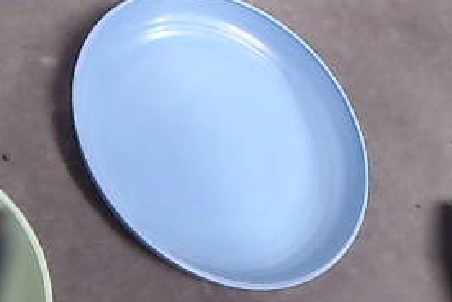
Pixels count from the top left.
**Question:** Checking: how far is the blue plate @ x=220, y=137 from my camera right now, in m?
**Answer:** 0.466m

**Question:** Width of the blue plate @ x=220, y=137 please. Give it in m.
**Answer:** 0.198m

